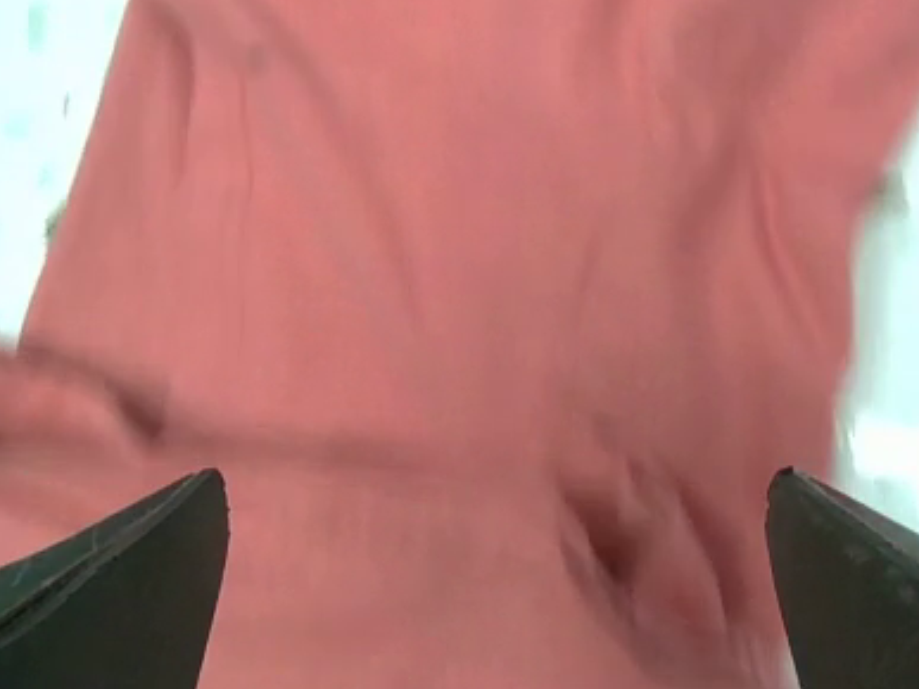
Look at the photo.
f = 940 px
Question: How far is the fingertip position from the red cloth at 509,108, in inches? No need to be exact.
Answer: 6 in

